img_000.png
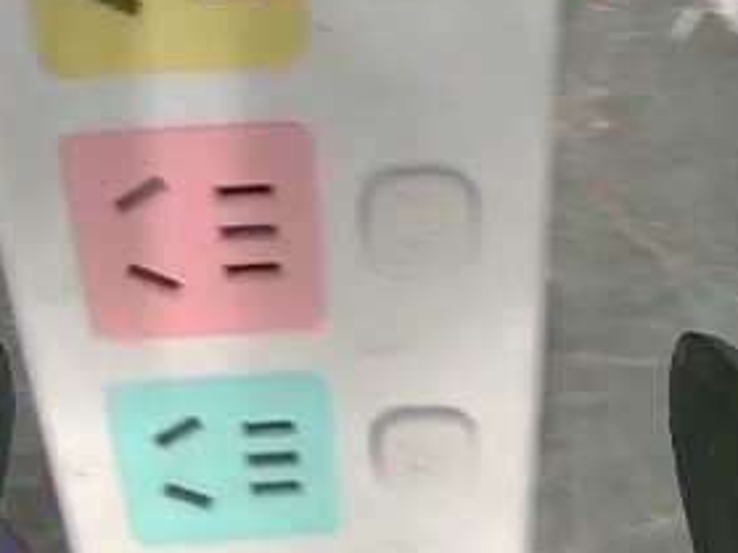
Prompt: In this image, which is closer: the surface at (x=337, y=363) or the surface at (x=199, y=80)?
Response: The surface at (x=199, y=80).

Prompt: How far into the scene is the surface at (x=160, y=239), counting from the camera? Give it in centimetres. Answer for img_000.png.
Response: Roughly 15.9 centimetres.

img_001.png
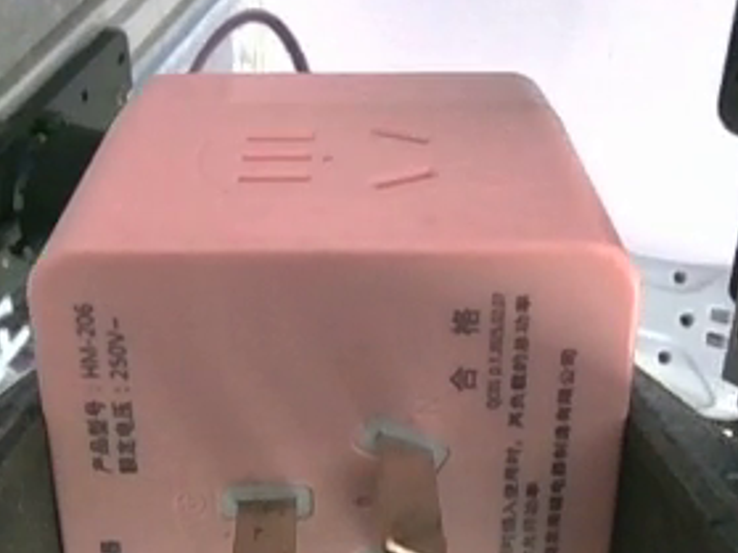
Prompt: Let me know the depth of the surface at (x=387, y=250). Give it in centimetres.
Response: Roughly 10.7 centimetres.

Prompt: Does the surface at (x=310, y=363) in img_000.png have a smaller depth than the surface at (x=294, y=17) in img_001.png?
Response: Yes.

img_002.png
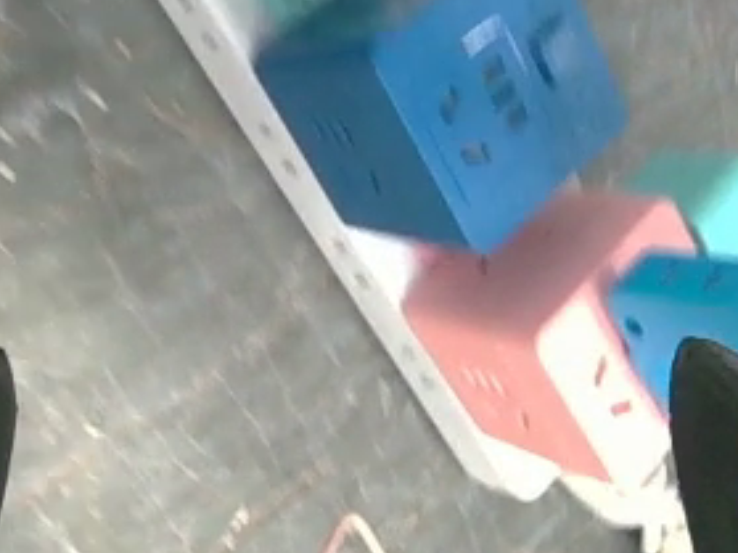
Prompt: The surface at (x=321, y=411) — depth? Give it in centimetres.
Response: Roughly 35.8 centimetres.

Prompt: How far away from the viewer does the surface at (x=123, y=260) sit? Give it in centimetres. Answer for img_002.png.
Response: Roughly 31.5 centimetres.

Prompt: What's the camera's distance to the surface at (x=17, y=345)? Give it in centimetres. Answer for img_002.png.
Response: Roughly 30.1 centimetres.

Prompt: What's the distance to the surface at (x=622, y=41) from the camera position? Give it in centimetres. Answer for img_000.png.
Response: Roughly 17.8 centimetres.

